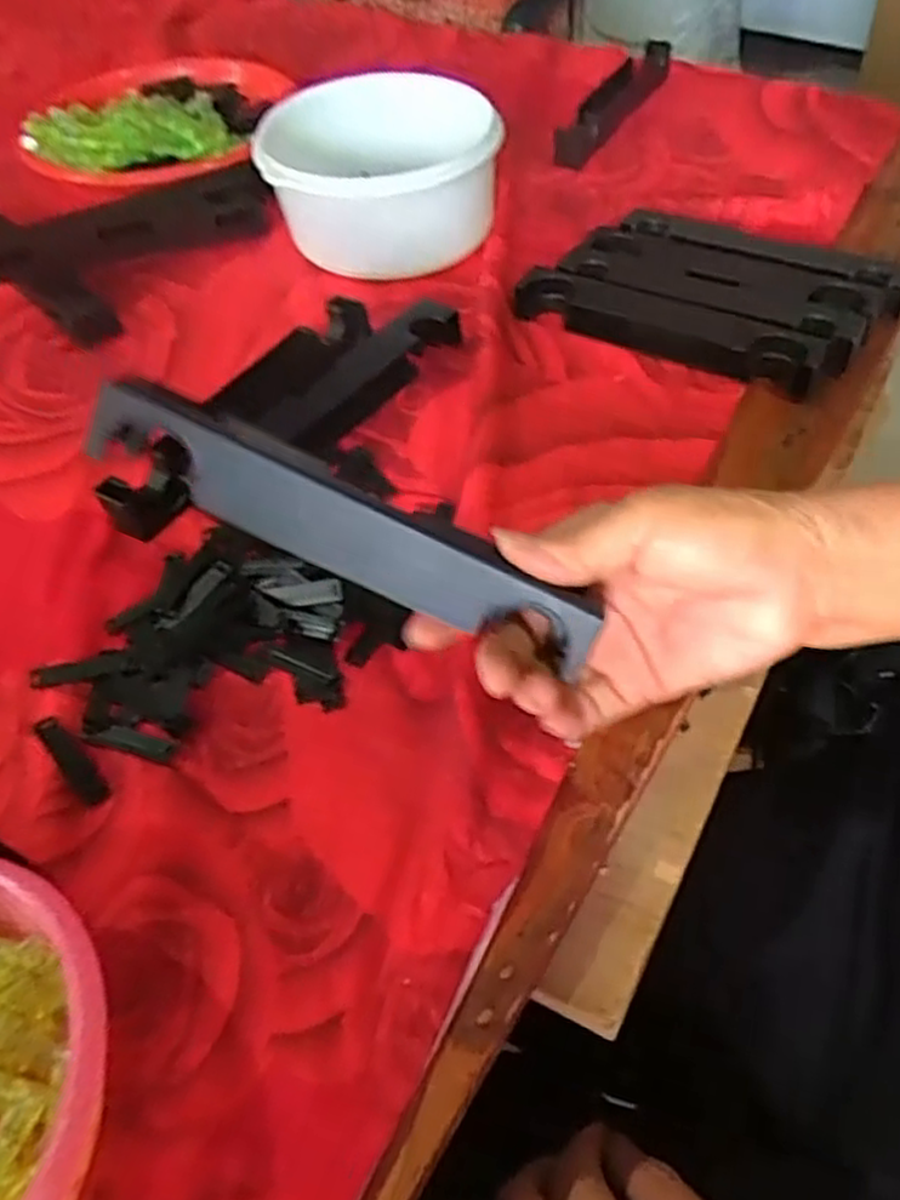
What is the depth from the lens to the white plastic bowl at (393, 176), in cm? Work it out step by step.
Edges: (250, 143), (504, 143)
Actual span across the view ≈ 17.8 cm
Apparent span = 504 − 250 = 254 px
Focal length ≈ 860 px
Depth = focal length × actual span / apparent span = 860 × 17.8 / 254 = 60.3 cm
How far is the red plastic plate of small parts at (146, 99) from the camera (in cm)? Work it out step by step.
Edges: (19, 138), (293, 87)
Actual span across the view ≈ 23.5 cm
Apparent span = √((293 − 19)² + (138 − 87)²) = 279 px
Depth = focal length × actual span / apparent span = 860 × 23.5 / 279 = 72.4 cm
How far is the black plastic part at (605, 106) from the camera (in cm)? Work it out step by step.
Edges: (669, 43), (555, 163)
Actual span across the view ≈ 14.1 cm
Apparent span = √((669 − 555)² + (163 − 43)²) = 166 px
Depth = focal length × actual span / apparent span = 860 × 14.1 / 166 = 73.0 cm
